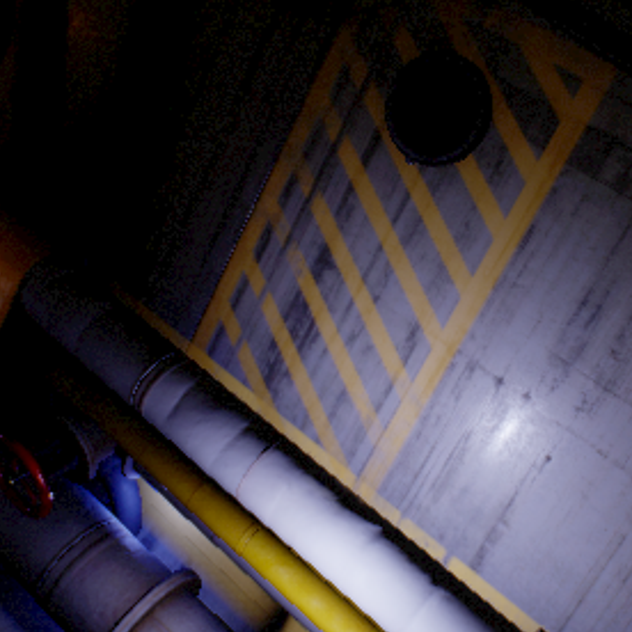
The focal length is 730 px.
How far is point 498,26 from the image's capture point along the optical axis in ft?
16.0

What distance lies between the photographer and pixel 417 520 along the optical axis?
577 cm

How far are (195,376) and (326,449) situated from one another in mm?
1358

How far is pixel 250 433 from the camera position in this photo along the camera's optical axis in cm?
510

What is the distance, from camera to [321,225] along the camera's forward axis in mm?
5853

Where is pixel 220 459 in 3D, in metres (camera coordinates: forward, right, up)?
(5.08, -0.57, -0.90)

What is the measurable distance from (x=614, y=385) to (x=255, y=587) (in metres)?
3.60

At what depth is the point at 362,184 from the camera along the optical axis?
5.61 meters

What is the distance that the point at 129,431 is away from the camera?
18.7ft

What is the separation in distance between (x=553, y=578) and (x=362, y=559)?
1569mm

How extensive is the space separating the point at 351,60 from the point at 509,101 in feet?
4.36

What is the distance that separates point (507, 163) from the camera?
498cm

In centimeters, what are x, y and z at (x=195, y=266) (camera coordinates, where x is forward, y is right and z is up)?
(657, -99, 46)

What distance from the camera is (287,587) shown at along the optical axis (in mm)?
5105

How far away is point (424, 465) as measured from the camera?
18.6ft

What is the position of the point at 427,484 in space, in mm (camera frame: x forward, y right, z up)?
(5682, 882, -1252)
